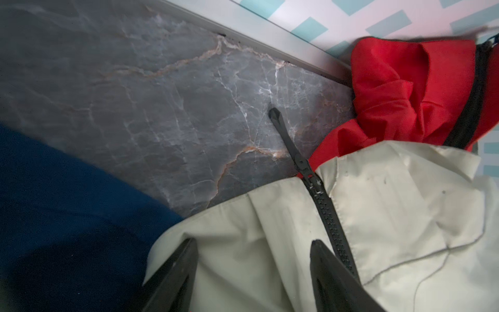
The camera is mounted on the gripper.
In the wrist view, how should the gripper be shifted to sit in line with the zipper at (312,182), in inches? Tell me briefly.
1.8 inches to the right and 0.4 inches up, roughly.
